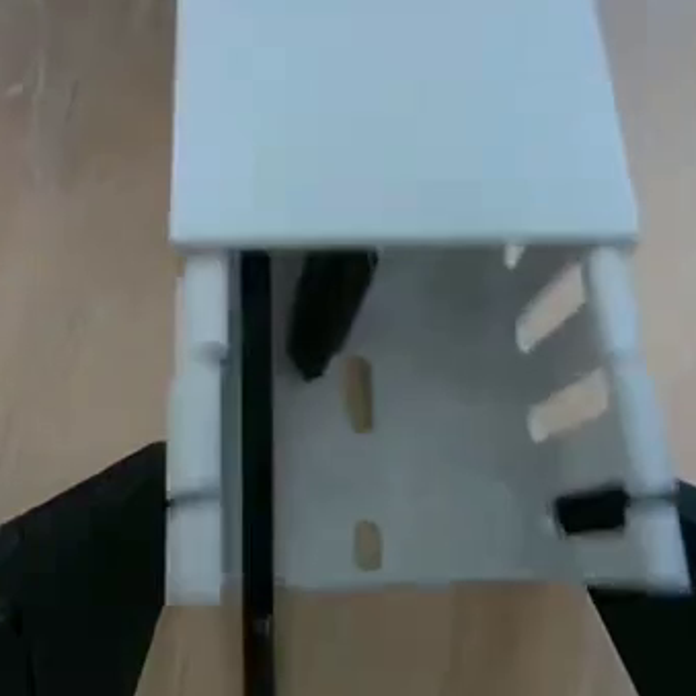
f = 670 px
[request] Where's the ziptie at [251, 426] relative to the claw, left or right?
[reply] left
